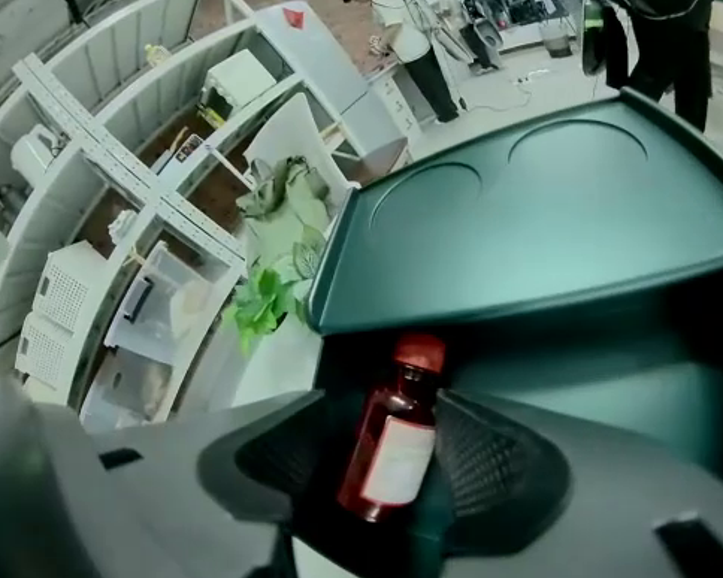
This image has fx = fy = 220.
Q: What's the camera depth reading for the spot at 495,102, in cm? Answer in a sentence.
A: The camera is 145.2 cm from the spot at 495,102.
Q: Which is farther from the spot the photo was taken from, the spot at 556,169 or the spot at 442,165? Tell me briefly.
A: Farther: the spot at 442,165
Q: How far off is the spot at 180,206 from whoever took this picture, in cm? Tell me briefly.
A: Approximately 72.0 cm.
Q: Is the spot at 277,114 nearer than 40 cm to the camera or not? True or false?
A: false
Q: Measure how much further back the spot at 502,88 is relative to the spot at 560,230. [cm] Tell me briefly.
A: About 141.7 cm.
